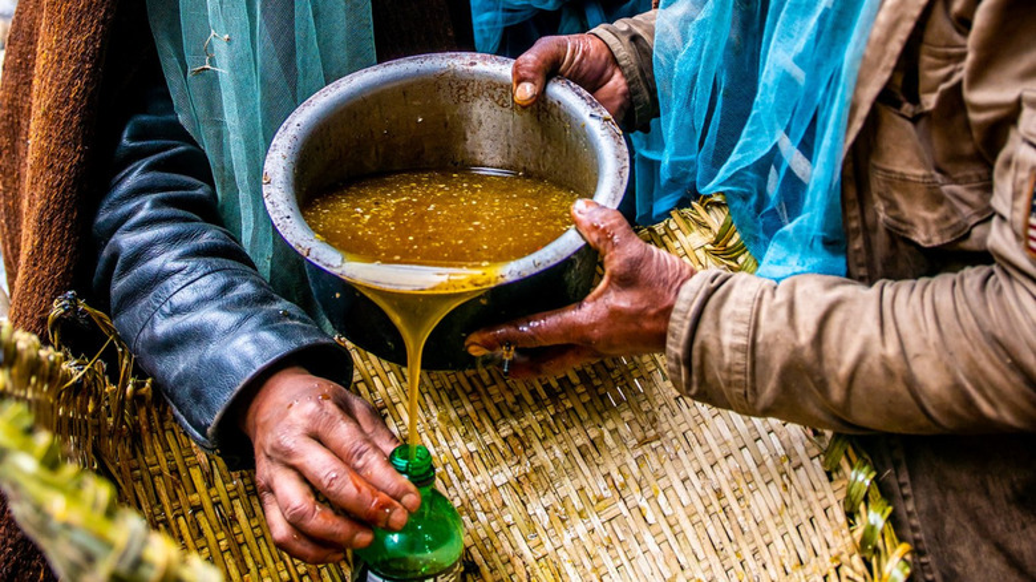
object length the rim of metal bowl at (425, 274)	25.7 cm
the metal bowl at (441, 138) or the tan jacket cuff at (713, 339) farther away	the metal bowl
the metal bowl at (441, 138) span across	23.6 cm
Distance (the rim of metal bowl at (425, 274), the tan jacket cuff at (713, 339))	19.4 cm
